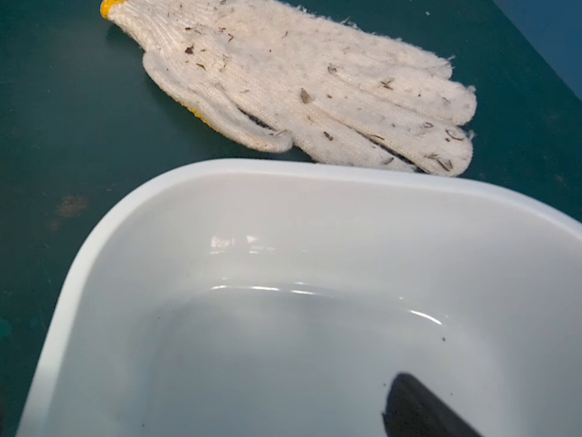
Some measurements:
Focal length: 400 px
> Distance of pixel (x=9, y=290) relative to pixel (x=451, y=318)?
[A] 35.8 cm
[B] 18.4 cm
B
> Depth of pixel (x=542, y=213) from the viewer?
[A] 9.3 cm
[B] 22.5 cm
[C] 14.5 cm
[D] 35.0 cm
C
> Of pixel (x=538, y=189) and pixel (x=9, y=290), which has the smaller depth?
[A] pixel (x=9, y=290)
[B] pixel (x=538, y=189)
A
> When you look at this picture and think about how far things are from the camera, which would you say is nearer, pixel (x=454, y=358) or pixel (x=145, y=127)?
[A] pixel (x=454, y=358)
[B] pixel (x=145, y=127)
A
